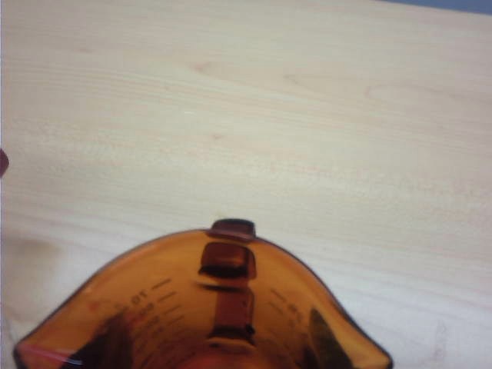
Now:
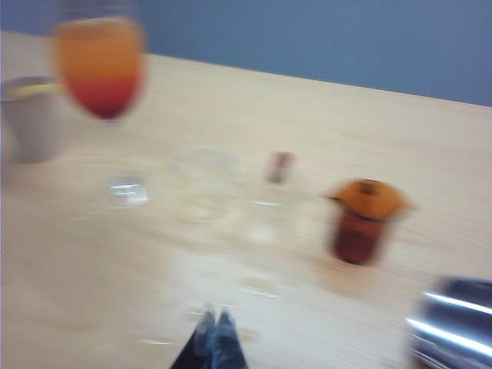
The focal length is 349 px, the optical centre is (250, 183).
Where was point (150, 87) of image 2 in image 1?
out of view
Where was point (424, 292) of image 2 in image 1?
out of view
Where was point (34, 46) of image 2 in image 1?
out of view
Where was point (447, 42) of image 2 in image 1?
out of view
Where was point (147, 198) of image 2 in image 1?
out of view
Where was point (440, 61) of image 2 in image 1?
out of view
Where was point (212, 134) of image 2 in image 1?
out of view
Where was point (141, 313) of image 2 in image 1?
out of view
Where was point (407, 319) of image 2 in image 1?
out of view
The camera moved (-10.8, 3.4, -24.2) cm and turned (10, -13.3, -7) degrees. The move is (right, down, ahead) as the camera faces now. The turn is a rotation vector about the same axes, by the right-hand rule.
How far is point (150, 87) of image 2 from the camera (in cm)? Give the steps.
In image 1: out of view, so can't triangulate
Depth ≈ 66.2 cm
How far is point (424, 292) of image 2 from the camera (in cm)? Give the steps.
In image 1: out of view, so can't triangulate
Depth ≈ 30.2 cm
